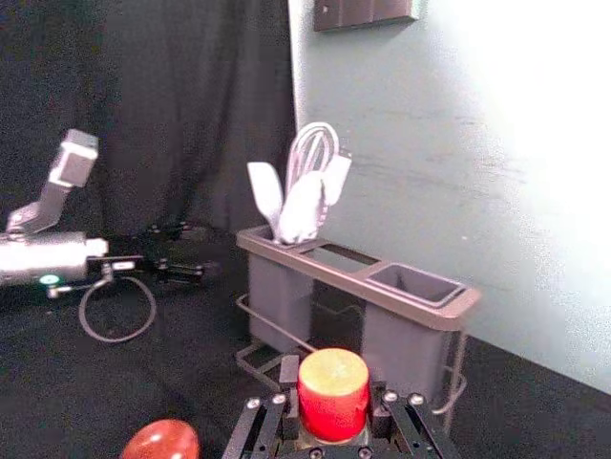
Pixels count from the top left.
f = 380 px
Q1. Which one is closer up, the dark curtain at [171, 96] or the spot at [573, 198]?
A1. the spot at [573, 198]

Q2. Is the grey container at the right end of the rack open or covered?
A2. The grey container at the right end of the rack is open at the top.

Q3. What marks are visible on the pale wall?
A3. The pale wall bears faint, dark horizontal scuffs or streaks.

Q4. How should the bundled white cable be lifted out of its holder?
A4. Gently, by the bundle, without snagging neighbouring items.

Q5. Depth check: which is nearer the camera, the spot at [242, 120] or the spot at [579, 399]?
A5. the spot at [579, 399]

